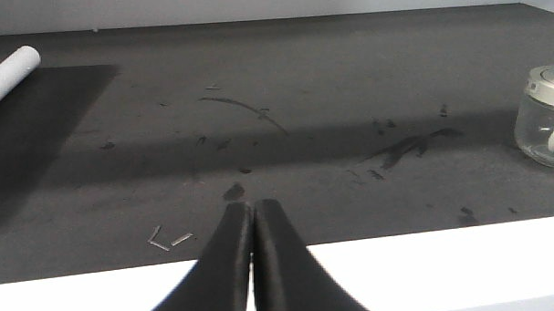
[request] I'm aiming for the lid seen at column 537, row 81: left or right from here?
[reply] right
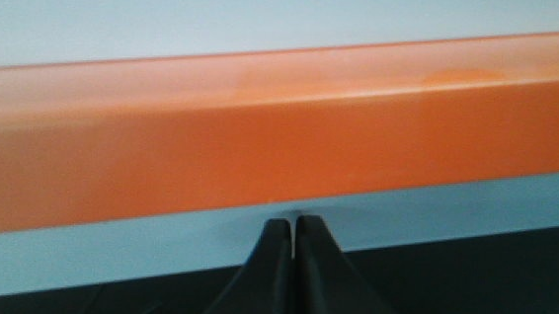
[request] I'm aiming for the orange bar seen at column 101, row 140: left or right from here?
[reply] left
